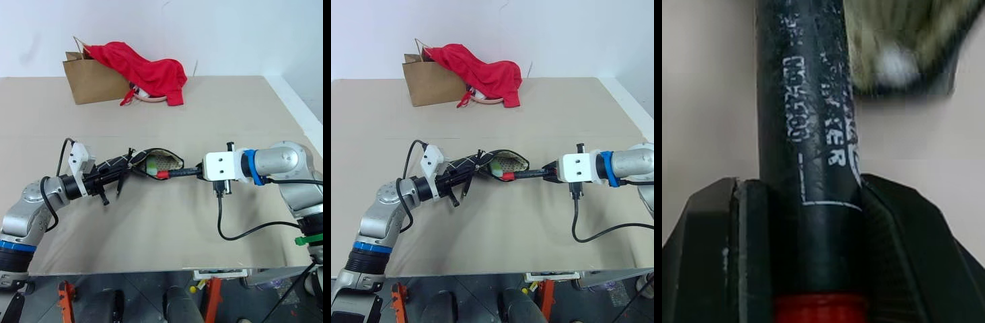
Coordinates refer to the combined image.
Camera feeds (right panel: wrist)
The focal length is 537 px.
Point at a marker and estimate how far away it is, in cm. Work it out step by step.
Location: (803, 83)
Edges: (756, 81), (848, 75)
Apparent size = √((848 − 756)² + (81 − 75)²) = 92 px
Physical size ≈ 1.7 cm
Distance from the camera = focal length × physical size ÷ apparent size = 537 × 1.7 ÷ 92 = 9.9 cm
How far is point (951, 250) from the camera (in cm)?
6.8
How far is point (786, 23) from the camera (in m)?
0.100
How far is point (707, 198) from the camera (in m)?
0.083
